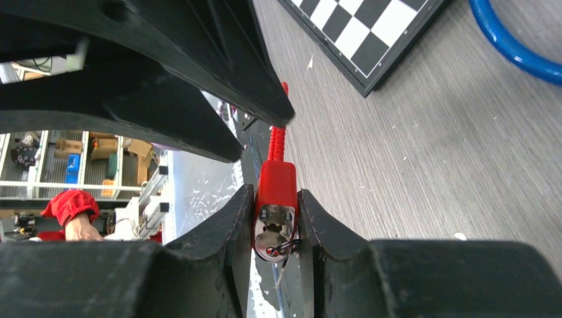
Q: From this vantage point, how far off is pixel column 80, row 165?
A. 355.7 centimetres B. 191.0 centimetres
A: A
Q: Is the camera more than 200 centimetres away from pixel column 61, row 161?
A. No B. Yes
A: B
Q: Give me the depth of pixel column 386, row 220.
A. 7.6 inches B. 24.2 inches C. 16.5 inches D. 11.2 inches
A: D
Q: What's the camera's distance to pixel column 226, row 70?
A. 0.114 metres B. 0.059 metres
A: A
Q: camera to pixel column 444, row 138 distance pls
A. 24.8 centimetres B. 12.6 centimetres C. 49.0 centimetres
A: A
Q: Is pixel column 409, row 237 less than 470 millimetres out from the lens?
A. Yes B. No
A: A
